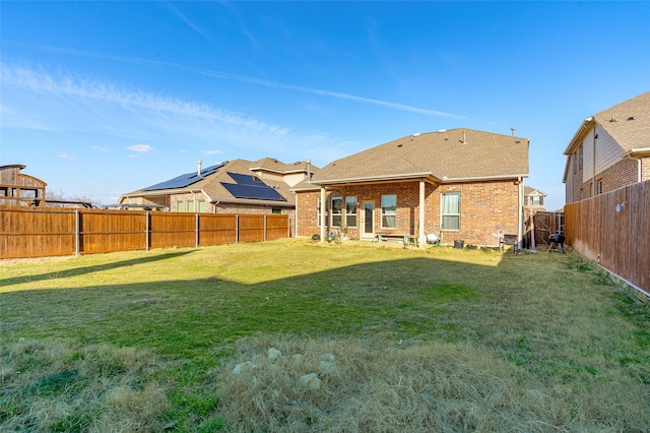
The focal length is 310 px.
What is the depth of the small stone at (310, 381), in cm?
263.9
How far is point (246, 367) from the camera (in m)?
2.84
